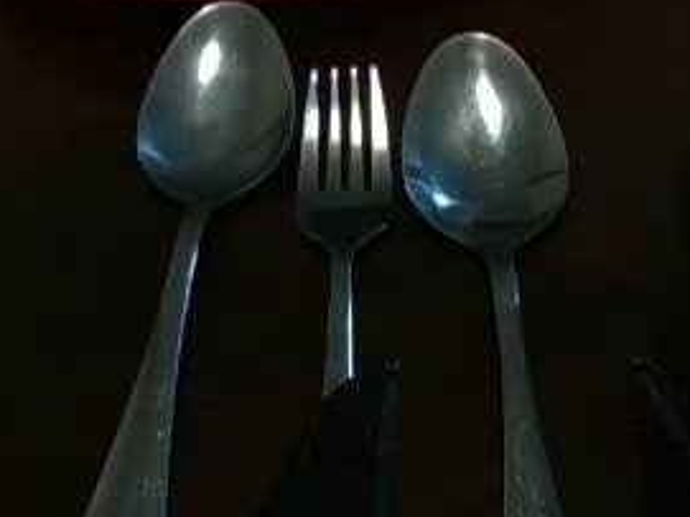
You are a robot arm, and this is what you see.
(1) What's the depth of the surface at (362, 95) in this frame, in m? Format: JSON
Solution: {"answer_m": 0.287}
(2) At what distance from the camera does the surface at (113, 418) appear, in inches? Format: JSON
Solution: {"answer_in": 8.4}
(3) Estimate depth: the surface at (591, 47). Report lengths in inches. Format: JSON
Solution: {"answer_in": 12.2}
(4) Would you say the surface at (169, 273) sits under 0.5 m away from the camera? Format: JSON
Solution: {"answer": true}
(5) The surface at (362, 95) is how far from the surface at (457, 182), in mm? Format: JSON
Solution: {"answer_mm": 52}
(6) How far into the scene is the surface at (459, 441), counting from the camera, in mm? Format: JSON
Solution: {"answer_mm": 189}
